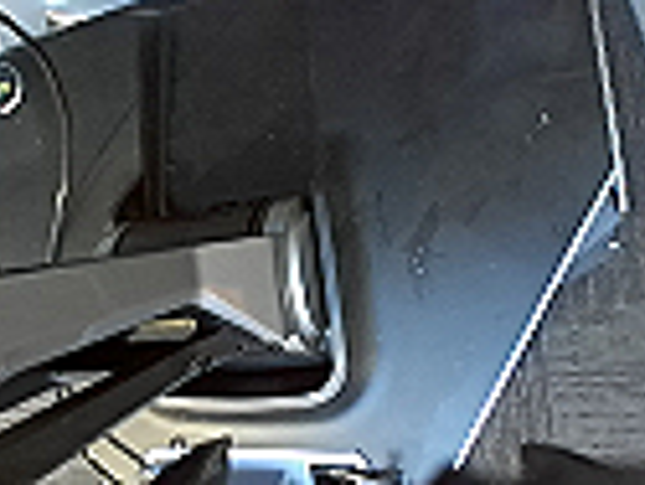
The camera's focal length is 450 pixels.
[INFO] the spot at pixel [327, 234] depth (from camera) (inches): 15.0
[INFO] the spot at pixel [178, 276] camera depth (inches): 9.5
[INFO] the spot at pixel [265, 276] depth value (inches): 12.3
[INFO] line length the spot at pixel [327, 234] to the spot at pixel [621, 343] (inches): 19.7
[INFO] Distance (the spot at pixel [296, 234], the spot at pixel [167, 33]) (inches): 13.2
